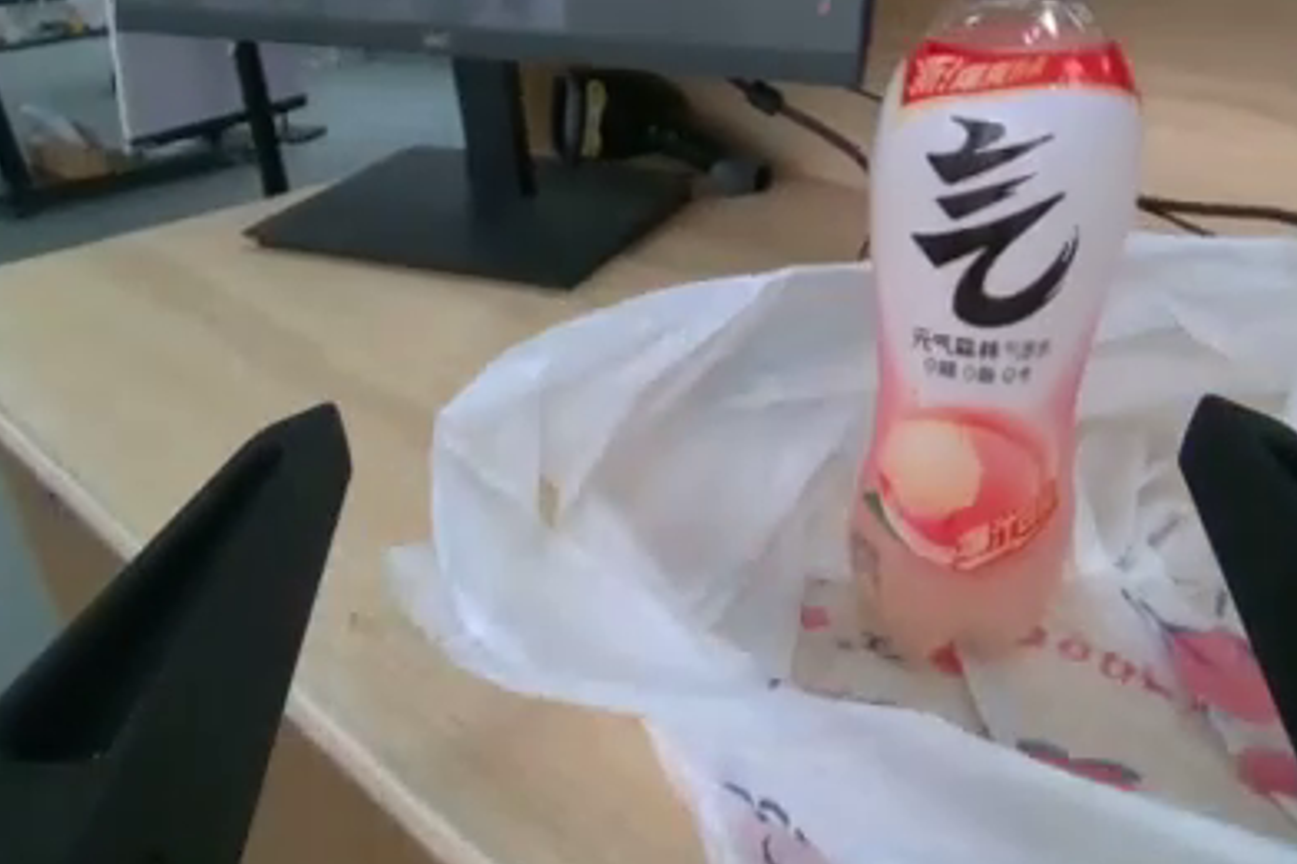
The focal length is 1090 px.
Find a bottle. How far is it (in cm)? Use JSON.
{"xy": [1004, 187], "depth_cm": 24.7}
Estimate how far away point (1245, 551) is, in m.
0.112
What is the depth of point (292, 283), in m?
0.599
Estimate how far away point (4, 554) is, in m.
1.990
